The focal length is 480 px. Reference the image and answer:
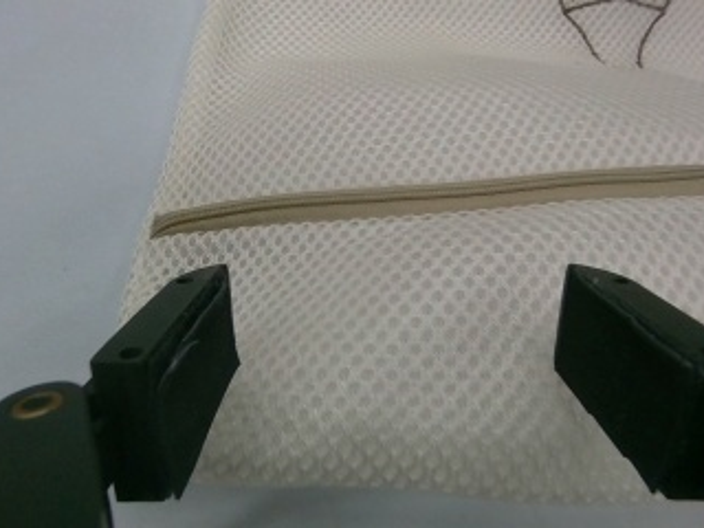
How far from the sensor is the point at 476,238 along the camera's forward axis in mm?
133

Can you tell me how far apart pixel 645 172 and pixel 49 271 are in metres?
0.196

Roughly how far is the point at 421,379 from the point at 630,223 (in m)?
0.081

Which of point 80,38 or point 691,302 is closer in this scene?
point 691,302

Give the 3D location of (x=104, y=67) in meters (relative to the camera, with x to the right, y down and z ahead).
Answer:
(-0.103, -0.082, 0.197)

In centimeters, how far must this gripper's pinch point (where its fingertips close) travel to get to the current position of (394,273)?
1.5

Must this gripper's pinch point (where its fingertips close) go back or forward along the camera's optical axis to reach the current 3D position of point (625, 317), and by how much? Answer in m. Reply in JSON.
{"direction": "back", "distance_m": 0.035}

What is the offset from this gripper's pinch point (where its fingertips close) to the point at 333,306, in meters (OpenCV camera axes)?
(-0.014, 0.004, 0.010)

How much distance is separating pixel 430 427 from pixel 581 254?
6.4cm

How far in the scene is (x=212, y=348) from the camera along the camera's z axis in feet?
0.283

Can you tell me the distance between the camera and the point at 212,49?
0.661 feet

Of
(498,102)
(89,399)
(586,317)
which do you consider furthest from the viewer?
(498,102)

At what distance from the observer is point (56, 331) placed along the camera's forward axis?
14.7cm

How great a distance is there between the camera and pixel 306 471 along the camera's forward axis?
0.103 m

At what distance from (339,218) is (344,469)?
0.075 metres

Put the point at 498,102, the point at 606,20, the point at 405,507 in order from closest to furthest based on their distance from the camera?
the point at 405,507 → the point at 498,102 → the point at 606,20

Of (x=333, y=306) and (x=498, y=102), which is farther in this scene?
(x=498, y=102)

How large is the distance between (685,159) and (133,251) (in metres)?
0.186

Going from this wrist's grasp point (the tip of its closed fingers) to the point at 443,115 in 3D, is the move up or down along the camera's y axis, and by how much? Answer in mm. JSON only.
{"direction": "up", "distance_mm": 59}

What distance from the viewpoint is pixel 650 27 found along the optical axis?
23.2 cm

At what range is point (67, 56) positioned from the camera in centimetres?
19.7

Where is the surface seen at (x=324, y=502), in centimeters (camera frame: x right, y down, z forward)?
(-0.7, 6.1, 12.1)

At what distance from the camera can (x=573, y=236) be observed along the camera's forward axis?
133mm

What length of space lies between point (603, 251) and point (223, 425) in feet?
0.353

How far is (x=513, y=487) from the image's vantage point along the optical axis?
106mm

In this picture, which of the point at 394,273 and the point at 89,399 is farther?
the point at 394,273

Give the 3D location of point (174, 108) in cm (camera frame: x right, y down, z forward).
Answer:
(-7.1, -6.3, 19.2)
